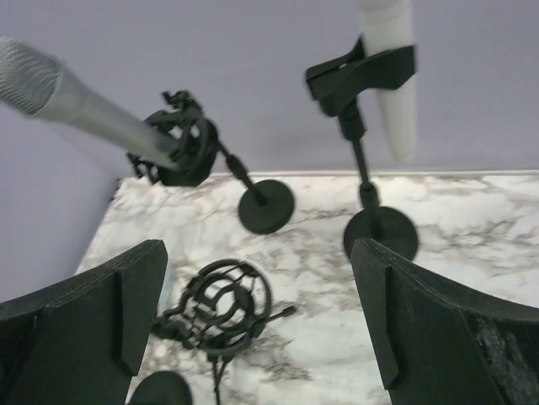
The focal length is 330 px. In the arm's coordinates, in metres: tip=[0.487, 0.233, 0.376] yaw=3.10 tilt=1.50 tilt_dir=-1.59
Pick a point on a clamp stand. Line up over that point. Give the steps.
Clamp stand: pixel (335, 82)
Spot straight below the gripper: (366, 370)
Offset right in the image ≈ 0.047 m (measured in the arm's xy plane; from this camera angle, the point appears left of the landing spot)
Offset up in the image ≈ 0.150 m
Image right, in the arm's axes = (cos(yaw), sin(yaw)) = (cos(3.10), sin(3.10)) = (-0.999, 0.042)
Image up, in the arm's axes = (-sin(yaw), cos(yaw)) = (-0.042, -0.999)
Move = offset right × image right + offset up × image up = 0.047 × (-0.999, 0.042) + 0.150 × (-0.042, -0.999) = (-0.053, -0.148) m
Goal = tip + move = (0.487, 0.233) + (-0.053, -0.148) = (0.434, 0.085) m
Length of the move = √((-0.053)² + (-0.148)²) = 0.157 m
Lined up already (within 0.02 m)? 0.157 ≥ 0.02, so no
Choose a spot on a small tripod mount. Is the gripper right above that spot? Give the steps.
Small tripod mount: pixel (197, 322)
Spot straight below the gripper: (366, 370)
Offset right in the image ≈ -0.142 m
Offset up in the image ≈ 0.030 m
Image right, in the arm's axes = (cos(yaw), sin(yaw)) = (cos(3.10), sin(3.10)) = (-0.999, 0.042)
Image up, in the arm's axes = (-sin(yaw), cos(yaw)) = (-0.042, -0.999)
Move = offset right × image right + offset up × image up = -0.142 × (-0.999, 0.042) + 0.030 × (-0.042, -0.999) = (0.141, -0.036) m
Goal = tip + move = (0.487, 0.233) + (0.141, -0.036) = (0.628, 0.197) m
Length of the move = √(0.141² + (-0.036)²) = 0.146 m
Lined up (within 0.02 m)? 0.146 ≥ 0.02, so no
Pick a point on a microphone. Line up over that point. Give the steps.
Microphone: pixel (388, 29)
Spot straight below the gripper: (366, 370)
Offset right in the image ≈ 0.090 m
Offset up in the image ≈ 0.158 m
Image right, in the arm's axes = (cos(yaw), sin(yaw)) = (cos(3.10), sin(3.10)) = (-0.999, 0.042)
Image up, in the arm's axes = (-sin(yaw), cos(yaw)) = (-0.042, -0.999)
Move = offset right × image right + offset up × image up = 0.090 × (-0.999, 0.042) + 0.158 × (-0.042, -0.999) = (-0.097, -0.154) m
Goal = tip + move = (0.487, 0.233) + (-0.097, -0.154) = (0.390, 0.079) m
Length of the move = √((-0.097)² + (-0.154)²) = 0.182 m
Lined up already (within 0.02 m)? 0.182 ≥ 0.02, so no
